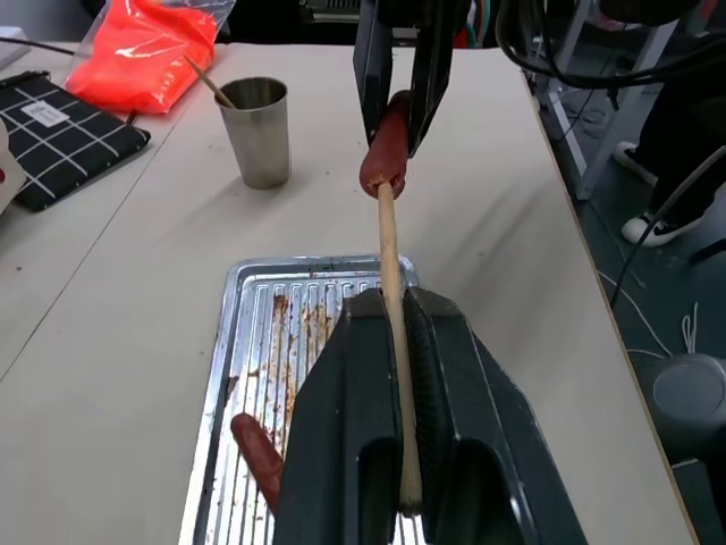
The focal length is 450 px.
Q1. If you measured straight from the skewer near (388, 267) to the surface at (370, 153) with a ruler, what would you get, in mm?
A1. 65 mm

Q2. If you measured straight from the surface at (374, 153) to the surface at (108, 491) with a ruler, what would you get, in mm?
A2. 226 mm

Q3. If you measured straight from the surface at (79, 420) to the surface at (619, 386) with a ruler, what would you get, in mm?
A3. 328 mm

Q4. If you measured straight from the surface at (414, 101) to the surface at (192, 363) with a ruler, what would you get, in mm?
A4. 212 mm

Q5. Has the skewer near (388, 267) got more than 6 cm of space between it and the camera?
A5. Yes.

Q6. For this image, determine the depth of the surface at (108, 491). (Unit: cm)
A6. Looks like 23.7 cm.

